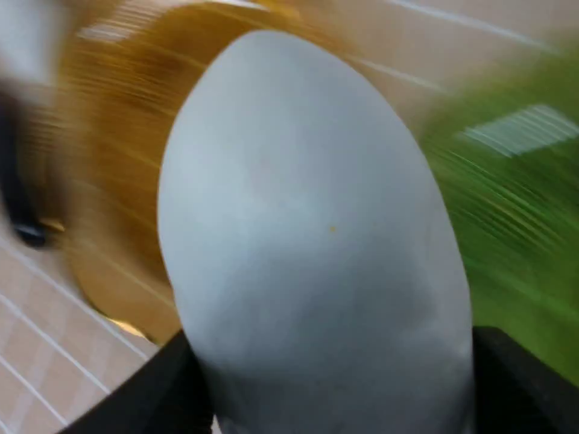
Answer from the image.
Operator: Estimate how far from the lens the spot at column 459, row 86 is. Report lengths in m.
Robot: 0.272 m.
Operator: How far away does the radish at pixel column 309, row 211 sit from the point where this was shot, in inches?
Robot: 3.4 in.
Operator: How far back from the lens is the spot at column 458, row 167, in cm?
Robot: 28.9 cm.
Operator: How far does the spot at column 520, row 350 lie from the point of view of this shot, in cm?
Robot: 9.8 cm.
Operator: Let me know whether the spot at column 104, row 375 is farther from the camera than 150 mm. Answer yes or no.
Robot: Yes.
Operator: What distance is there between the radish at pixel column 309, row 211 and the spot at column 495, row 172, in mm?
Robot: 214 mm.
